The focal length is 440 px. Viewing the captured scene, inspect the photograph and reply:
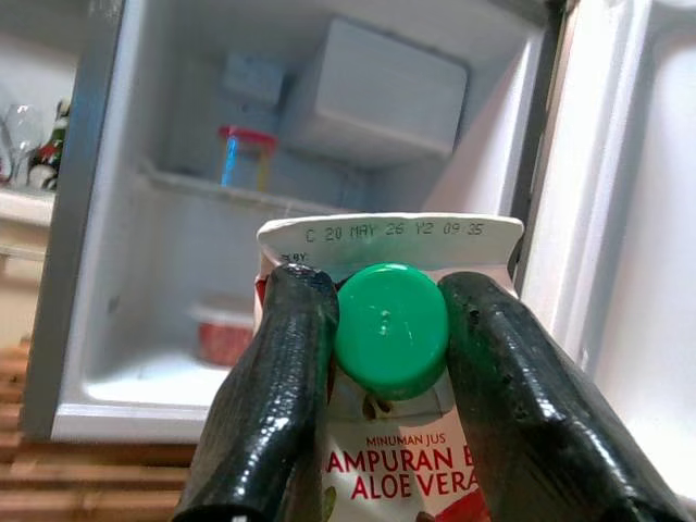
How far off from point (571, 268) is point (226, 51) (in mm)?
499

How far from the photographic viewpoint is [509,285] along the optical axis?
11.6 centimetres

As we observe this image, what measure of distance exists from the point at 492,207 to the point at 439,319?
1.283 feet

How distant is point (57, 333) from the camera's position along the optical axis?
0.32 meters

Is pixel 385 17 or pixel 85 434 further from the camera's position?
pixel 385 17

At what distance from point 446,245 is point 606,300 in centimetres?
29.4

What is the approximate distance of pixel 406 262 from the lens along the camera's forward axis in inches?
4.35

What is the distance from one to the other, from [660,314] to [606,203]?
0.306 feet

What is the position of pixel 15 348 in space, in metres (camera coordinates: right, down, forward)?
(-0.360, 0.099, 0.473)

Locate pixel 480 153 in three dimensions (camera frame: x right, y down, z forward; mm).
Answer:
(145, -114, 483)

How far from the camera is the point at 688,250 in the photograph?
0.33 metres

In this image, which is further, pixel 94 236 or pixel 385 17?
pixel 385 17

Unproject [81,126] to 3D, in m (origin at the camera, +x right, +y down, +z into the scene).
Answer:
(-0.188, -0.092, 0.306)

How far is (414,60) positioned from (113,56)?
0.30 meters

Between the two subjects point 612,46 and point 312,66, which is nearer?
point 612,46

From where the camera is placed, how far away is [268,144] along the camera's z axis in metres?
0.47

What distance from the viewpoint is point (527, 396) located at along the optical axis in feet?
0.20

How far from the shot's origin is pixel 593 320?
34.0 centimetres

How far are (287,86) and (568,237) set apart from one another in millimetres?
448

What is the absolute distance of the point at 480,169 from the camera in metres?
0.48

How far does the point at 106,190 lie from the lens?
319mm
